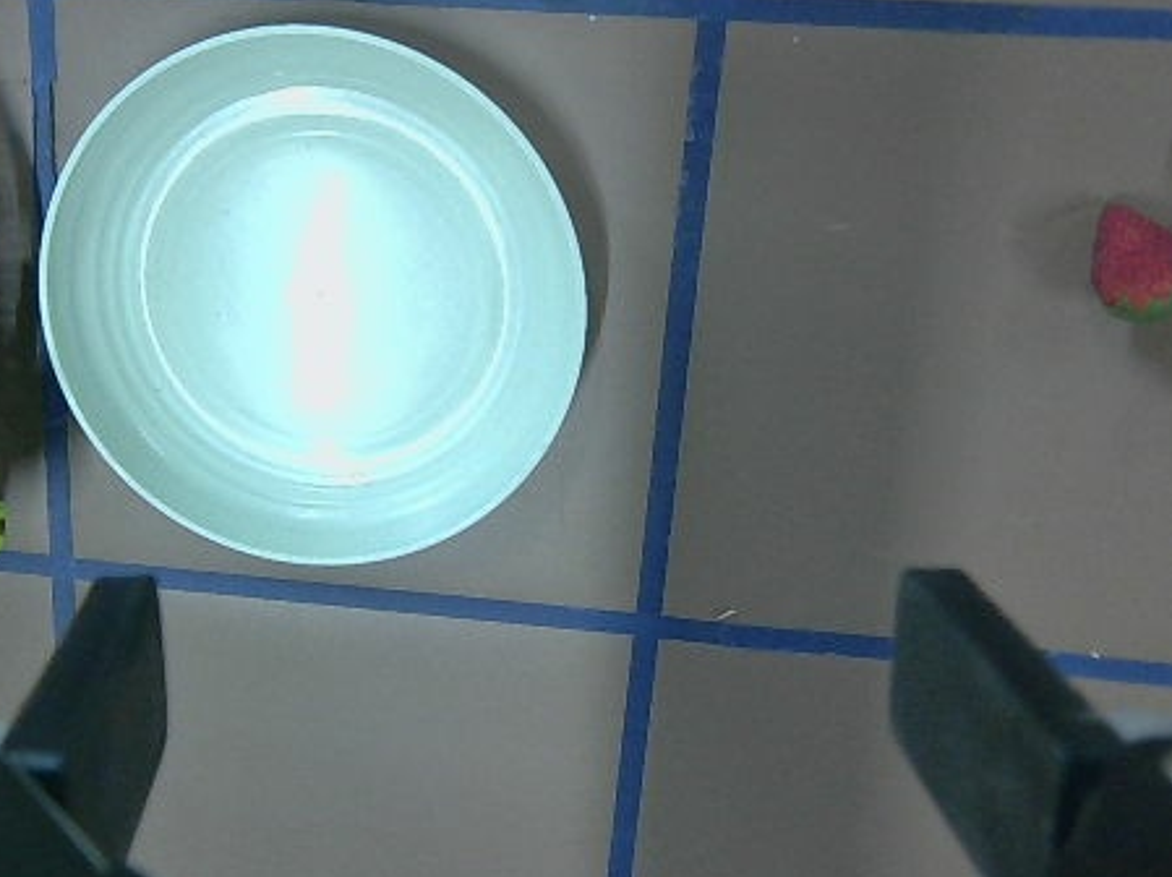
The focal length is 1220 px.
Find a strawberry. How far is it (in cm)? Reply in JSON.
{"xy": [1144, 264], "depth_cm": 39.4}
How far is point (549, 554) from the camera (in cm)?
47.3
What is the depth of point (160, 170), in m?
0.437
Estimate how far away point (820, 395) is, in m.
0.443
